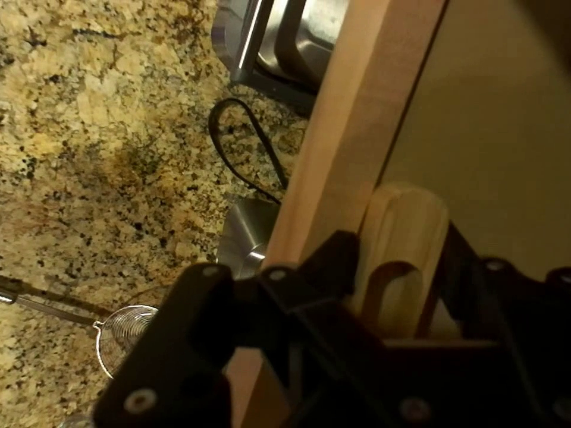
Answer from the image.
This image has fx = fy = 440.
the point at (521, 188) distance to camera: 170 mm
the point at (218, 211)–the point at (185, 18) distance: 273 mm
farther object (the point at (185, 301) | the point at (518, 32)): The point at (518, 32)
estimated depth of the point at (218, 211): 676 mm
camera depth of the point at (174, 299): 111 mm
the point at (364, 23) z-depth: 149 mm
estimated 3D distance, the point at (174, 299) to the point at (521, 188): 139 mm
